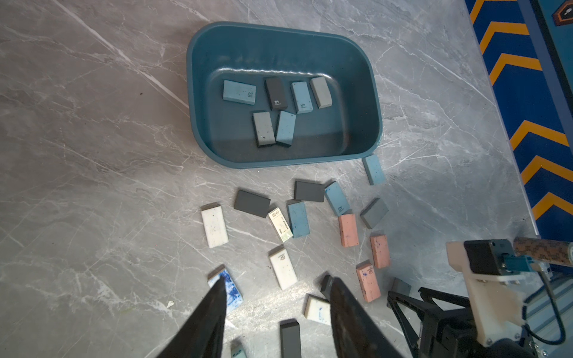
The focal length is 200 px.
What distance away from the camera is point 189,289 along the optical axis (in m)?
0.24

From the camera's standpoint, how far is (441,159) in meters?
0.39

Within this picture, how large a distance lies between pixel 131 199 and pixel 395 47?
0.51 metres

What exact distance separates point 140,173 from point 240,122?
13.9 centimetres

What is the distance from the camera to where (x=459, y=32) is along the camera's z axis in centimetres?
46.4

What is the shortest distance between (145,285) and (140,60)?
0.866 ft

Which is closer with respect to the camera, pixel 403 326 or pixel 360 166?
pixel 403 326

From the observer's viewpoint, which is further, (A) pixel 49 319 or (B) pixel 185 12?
(B) pixel 185 12

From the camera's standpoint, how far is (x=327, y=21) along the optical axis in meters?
0.36

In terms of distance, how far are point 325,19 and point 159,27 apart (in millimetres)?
272

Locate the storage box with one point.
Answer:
(273, 49)

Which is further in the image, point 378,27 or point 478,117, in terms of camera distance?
point 478,117

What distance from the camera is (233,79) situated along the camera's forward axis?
0.29m

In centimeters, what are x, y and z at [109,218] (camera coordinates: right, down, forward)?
(-19.6, 4.6, 23.0)

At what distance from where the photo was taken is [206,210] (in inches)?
9.88

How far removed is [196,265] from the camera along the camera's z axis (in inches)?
9.74

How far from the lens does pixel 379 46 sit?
0.39m

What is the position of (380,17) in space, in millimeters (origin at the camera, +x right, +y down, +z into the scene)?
(202, -297, 401)
